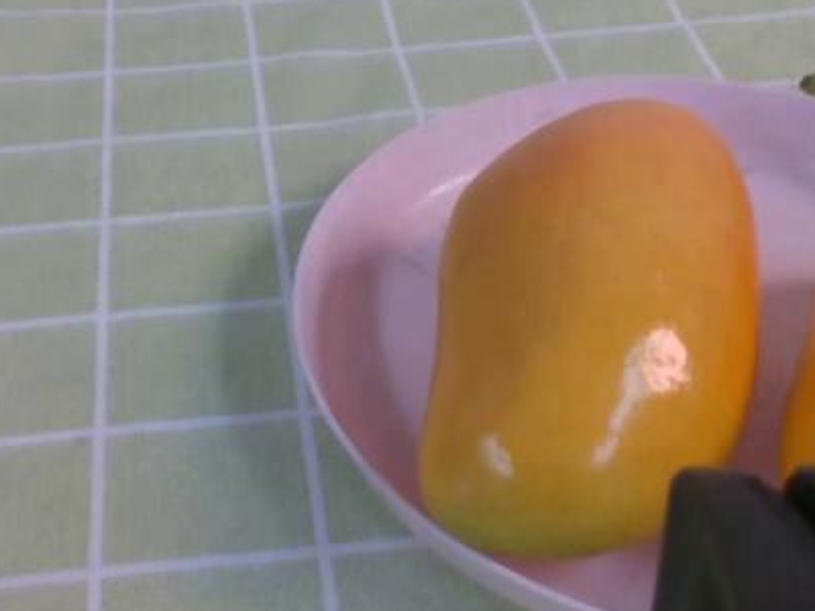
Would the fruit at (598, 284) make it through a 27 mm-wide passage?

no

